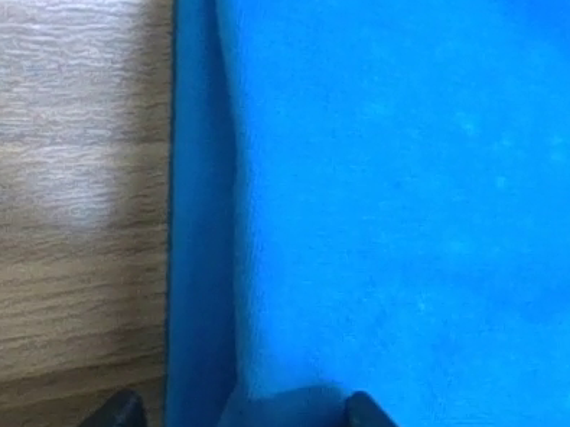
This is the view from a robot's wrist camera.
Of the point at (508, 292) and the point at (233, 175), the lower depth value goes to the point at (233, 175).
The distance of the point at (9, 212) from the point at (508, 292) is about 9.6 centimetres.
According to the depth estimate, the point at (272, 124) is 14.9 centimetres from the camera.
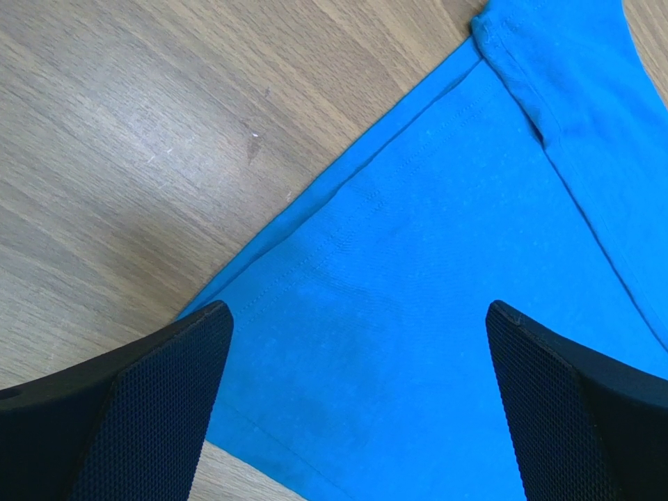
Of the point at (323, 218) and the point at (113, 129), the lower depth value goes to the point at (113, 129).
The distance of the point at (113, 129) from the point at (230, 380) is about 11.7 centimetres.
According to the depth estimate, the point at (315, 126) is 21.6 centimetres from the camera.
